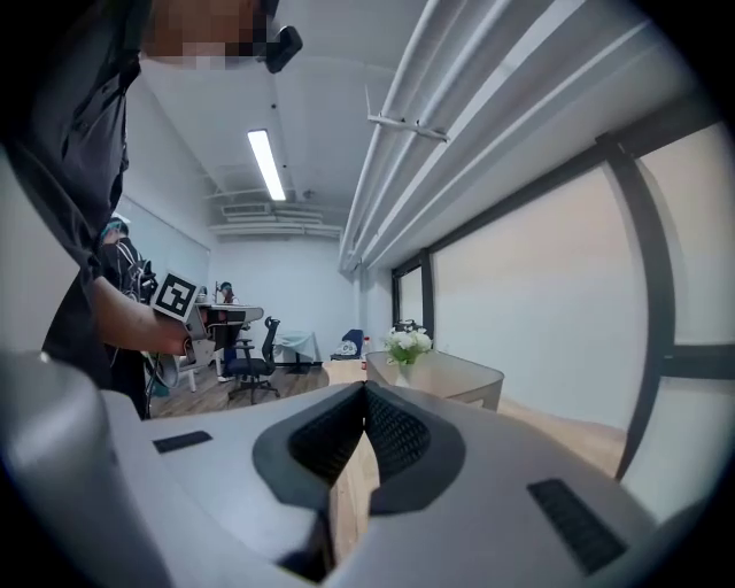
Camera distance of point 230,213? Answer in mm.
2684 millimeters
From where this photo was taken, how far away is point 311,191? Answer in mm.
2440 millimeters
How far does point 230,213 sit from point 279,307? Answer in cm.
212.7 centimeters
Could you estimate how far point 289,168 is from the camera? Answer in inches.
82.8 inches
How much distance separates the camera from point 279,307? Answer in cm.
313.1 centimeters
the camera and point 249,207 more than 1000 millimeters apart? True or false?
true
